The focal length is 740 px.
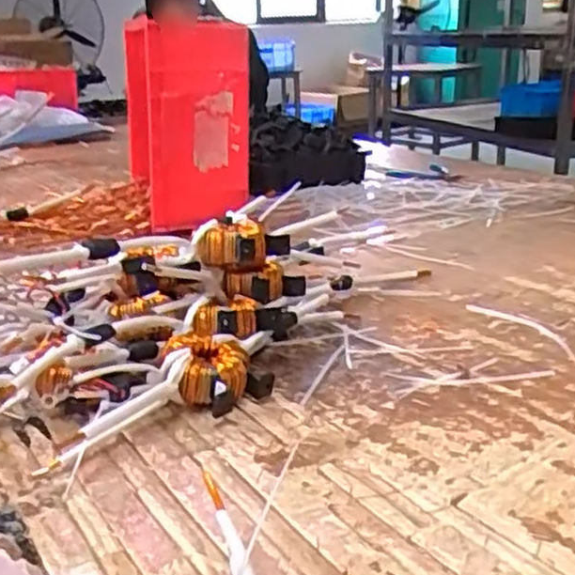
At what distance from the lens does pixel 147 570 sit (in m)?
0.422

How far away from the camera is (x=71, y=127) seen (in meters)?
2.024

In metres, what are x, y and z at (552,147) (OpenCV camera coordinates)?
(0.865, -0.455, 2.441)

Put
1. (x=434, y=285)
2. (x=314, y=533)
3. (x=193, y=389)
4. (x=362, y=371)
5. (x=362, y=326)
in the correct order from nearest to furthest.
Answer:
(x=314, y=533) < (x=193, y=389) < (x=362, y=371) < (x=362, y=326) < (x=434, y=285)

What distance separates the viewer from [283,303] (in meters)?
0.697

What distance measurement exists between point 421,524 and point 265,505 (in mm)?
98

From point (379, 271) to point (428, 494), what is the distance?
41.8cm

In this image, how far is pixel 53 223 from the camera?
42.94 inches

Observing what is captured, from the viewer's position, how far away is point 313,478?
1.641 feet

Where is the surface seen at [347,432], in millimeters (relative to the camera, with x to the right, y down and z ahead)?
(44, 108, 553)

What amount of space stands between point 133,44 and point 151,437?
0.849 meters

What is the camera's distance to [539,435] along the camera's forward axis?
0.542 m

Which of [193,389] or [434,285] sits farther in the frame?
[434,285]

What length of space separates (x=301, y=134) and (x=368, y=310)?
2.060ft

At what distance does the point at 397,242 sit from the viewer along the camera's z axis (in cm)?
96.7

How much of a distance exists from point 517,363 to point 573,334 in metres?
0.098

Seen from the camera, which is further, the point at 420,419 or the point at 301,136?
the point at 301,136

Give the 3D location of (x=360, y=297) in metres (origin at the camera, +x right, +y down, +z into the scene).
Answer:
(0.077, 0.010, 0.793)

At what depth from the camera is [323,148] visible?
128.7 centimetres

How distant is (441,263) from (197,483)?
19.96 inches

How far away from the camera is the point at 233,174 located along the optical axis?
107.4 cm

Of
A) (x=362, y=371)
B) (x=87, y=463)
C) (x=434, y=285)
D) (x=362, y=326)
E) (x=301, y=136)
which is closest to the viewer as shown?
(x=87, y=463)

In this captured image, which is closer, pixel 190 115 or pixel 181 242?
pixel 181 242
